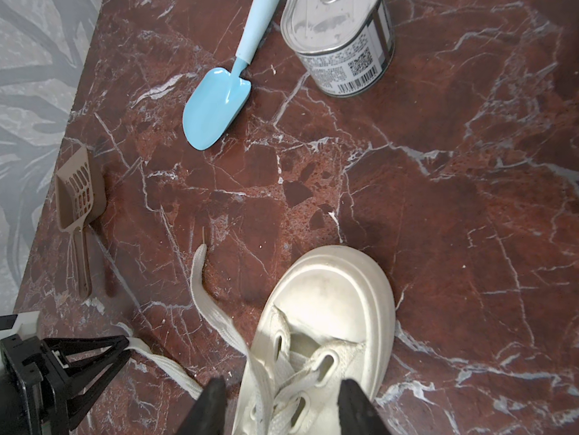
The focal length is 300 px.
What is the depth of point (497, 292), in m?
0.196
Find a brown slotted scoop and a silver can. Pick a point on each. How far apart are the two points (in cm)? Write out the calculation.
Brown slotted scoop: pixel (80, 189), depth ≈ 43.1 cm
Silver can: pixel (334, 22), depth ≈ 21.4 cm
Difference across the image ≈ 33.7 cm
Depth difference = 43.1 − 21.4 = 21.7 cm
Total distance = √(difference across the image² + depth difference²) = √(33.7² + 21.7²) = 40.1 cm
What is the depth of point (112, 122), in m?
0.445
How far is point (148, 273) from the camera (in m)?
0.360
